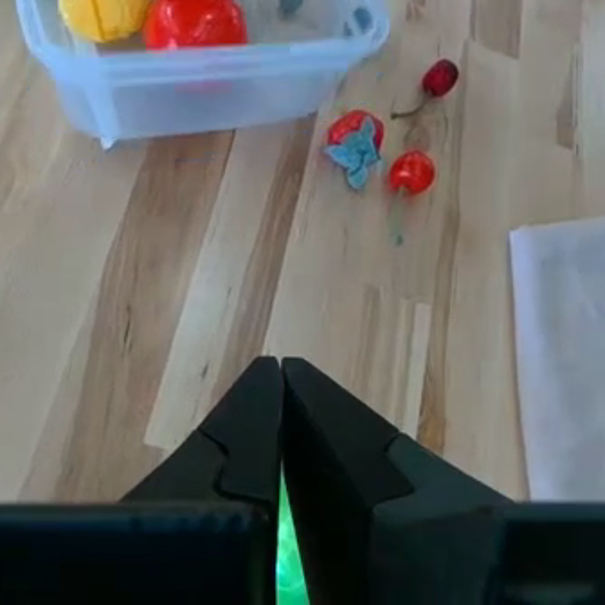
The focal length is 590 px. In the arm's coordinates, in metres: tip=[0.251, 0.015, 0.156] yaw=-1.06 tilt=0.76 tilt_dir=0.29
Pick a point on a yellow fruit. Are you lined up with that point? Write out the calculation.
Yellow fruit: pixel (94, 17)
Going straight down, the gripper lands at: (183, 468)
Error right in the image ≈ -0.060 m
Error up in the image ≈ 0.222 m
Image right, in the arm's axes = (cos(yaw), sin(yaw)) = (cos(-1.06), sin(-1.06)) = (0.489, -0.872)
Image up, in the arm's axes = (-sin(yaw), cos(yaw)) = (0.872, 0.489)
Move = error right × image right + error up × image up = -0.060 × (0.489, -0.872) + 0.222 × (0.872, 0.489) = (0.164, 0.161) m
Target = tip + move = (0.251, 0.015) + (0.164, 0.161) = (0.415, 0.176) m
Distance to move = √(0.164² + 0.161²) = 0.230 m
Lined up (within 0.02 m)? 0.230 ≥ 0.02, so no
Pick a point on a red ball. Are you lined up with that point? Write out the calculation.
Red ball: pixel (193, 11)
Going straight down, the gripper lands at: (183, 468)
Error right in the image ≈ -0.010 m
Error up in the image ≈ 0.218 m
Image right, in the arm's axes = (cos(yaw), sin(yaw)) = (cos(-1.06), sin(-1.06)) = (0.489, -0.872)
Image up, in the arm's axes = (-sin(yaw), cos(yaw)) = (0.872, 0.489)
Move = error right × image right + error up × image up = -0.010 × (0.489, -0.872) + 0.218 × (0.872, 0.489) = (0.185, 0.115) m
Target = tip + move = (0.251, 0.015) + (0.185, 0.115) = (0.436, 0.130) m
Distance to move = √(0.185² + 0.115²) = 0.218 m
Lined up (within 0.02 m)? 0.218 ≥ 0.02, so no
